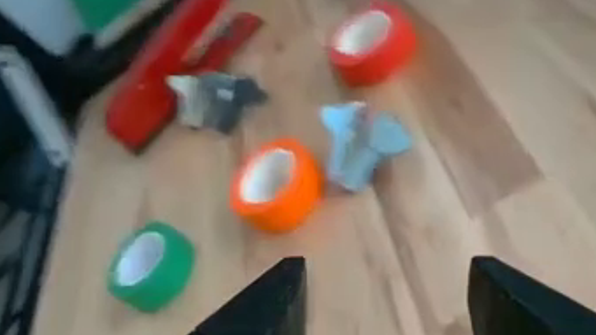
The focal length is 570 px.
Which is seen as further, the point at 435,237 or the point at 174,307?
the point at 174,307

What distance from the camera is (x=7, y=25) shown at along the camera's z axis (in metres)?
0.670

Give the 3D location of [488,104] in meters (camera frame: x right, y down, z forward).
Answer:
(0.115, -0.038, 0.332)

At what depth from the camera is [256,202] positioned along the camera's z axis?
371 mm

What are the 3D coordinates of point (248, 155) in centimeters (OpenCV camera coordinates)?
(-3.8, -0.9, 45.2)

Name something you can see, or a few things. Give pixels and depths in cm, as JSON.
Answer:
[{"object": "red stapler", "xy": [170, 65], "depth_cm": 56.2}]

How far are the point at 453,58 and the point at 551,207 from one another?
0.471ft

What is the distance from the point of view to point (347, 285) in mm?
316

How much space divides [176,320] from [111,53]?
46.7 cm

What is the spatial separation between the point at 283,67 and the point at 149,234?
0.609 ft

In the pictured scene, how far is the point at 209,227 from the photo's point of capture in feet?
1.398

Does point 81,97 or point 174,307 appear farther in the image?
point 81,97

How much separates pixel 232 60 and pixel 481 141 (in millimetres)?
315

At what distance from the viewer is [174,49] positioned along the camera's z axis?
1.849 feet

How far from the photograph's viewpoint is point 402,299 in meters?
0.288

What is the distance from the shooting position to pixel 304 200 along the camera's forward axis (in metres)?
0.363

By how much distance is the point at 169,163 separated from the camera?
518mm

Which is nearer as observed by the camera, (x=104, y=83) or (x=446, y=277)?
(x=446, y=277)
